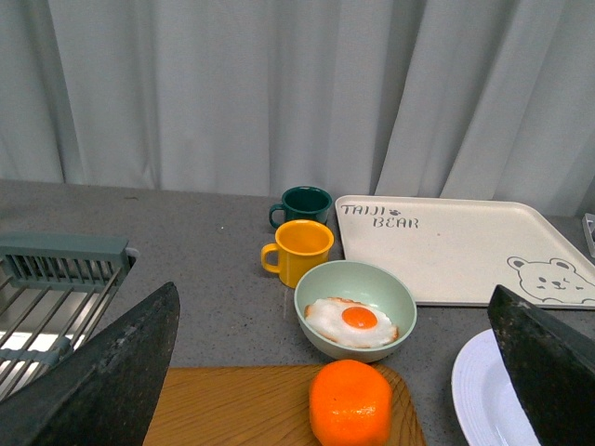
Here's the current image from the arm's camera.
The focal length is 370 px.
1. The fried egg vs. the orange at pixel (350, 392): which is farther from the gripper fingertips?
fried egg
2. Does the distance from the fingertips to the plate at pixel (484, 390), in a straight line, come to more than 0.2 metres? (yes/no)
yes
